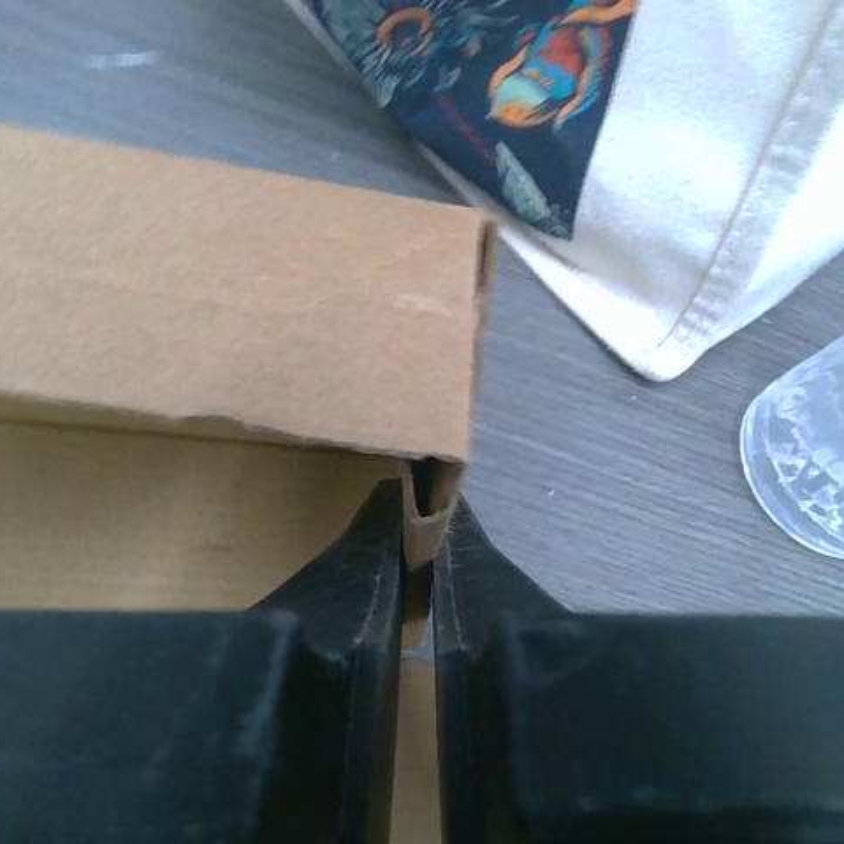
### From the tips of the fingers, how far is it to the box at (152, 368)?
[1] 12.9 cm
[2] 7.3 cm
[2] 7.3 cm

